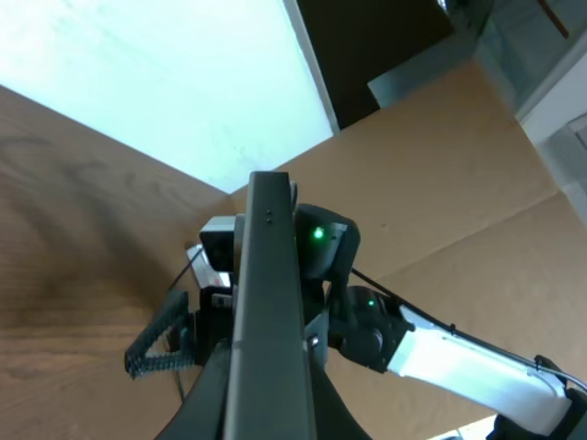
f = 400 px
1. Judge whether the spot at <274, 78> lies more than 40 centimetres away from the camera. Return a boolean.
true
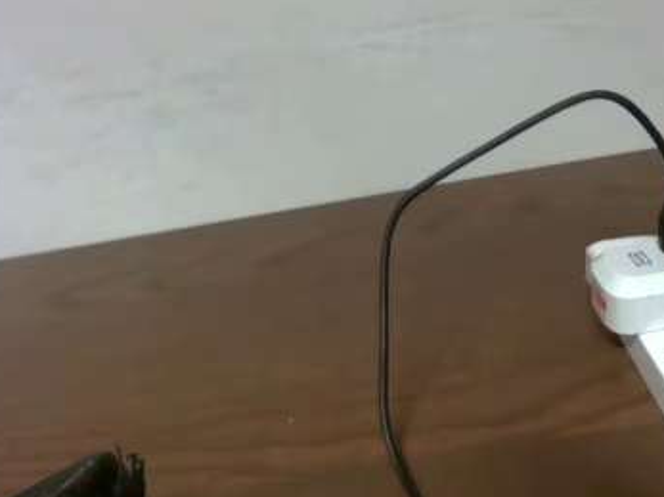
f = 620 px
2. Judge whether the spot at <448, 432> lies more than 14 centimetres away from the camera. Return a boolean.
true
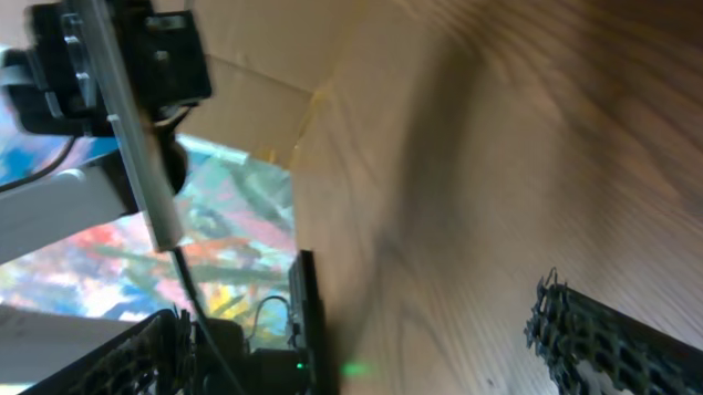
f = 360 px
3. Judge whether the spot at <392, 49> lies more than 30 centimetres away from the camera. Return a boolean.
true
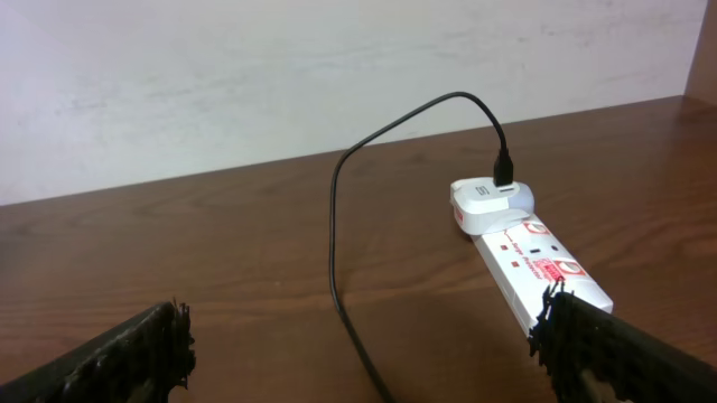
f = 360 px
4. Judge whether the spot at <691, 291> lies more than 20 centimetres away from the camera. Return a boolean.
true
